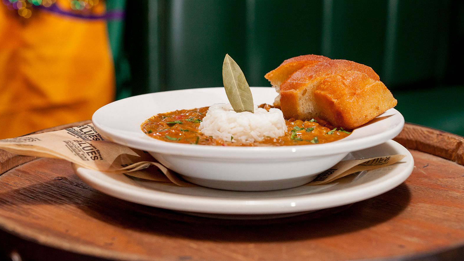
Give the depth of the scoop of white rice relative to the camera.
=> The camera is 0.639 meters from the scoop of white rice.
Work out how far the scoop of white rice seen at (242, 124) is from the brown paper napkin seen at (138, 160).
=> approx 0.100 meters
How far away does the brown paper napkin sit from the point where this was shot?
=> Roughly 0.673 meters from the viewpoint.
